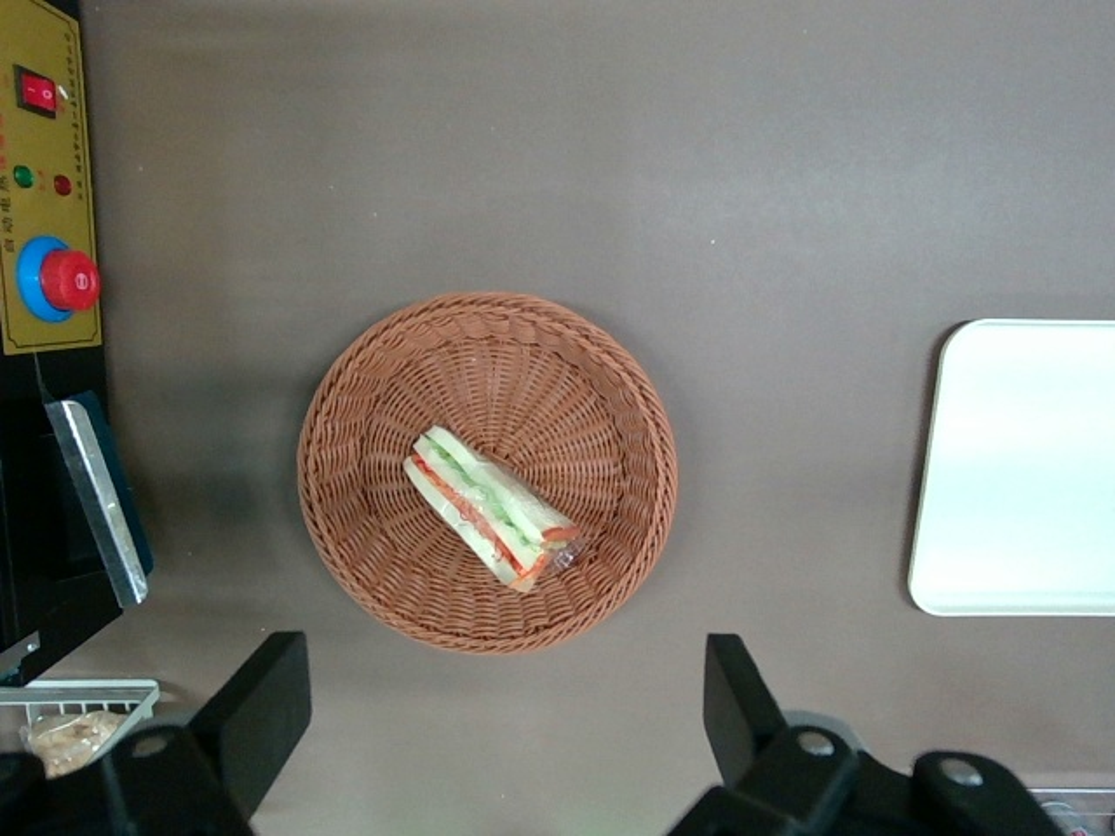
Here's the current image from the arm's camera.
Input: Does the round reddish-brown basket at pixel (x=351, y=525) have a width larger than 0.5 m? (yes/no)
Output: No
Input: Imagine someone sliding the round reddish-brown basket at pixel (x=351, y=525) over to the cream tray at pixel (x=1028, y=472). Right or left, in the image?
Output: right
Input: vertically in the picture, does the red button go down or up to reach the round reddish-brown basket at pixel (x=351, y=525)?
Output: down
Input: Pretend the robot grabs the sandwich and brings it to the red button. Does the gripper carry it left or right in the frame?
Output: left
